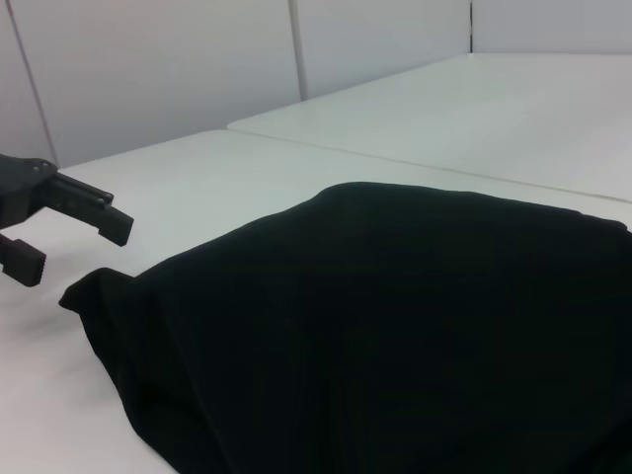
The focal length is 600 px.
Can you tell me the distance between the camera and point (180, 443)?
264 millimetres

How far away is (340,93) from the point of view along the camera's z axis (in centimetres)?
100.2

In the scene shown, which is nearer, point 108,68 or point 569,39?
point 108,68

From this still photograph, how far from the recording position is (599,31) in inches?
39.08

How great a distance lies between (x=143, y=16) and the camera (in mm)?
827

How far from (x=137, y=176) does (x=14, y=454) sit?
1.453 feet

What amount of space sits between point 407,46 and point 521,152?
1.869 ft

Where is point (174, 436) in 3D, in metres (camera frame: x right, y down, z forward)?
(-0.065, 0.088, 0.268)

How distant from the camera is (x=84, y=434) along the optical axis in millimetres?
278

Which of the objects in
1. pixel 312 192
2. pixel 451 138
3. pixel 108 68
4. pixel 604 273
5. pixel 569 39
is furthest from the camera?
pixel 569 39

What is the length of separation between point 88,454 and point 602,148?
0.509 metres

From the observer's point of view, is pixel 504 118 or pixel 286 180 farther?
pixel 504 118

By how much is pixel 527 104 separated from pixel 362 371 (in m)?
0.590

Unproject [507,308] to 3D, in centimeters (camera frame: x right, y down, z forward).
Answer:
(9.9, 3.7, 32.2)

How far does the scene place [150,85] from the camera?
0.866 m

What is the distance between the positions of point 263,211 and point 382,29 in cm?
64.9

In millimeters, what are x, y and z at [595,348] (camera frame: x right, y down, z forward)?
(131, 52, 289)

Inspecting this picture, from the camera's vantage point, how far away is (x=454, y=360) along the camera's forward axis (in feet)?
0.957

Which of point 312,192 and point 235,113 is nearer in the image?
point 312,192

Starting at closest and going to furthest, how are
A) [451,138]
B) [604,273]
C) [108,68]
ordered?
1. [604,273]
2. [451,138]
3. [108,68]

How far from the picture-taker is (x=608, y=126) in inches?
24.93

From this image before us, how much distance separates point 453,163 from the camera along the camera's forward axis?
58.3 centimetres

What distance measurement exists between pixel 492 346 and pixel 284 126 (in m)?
0.581
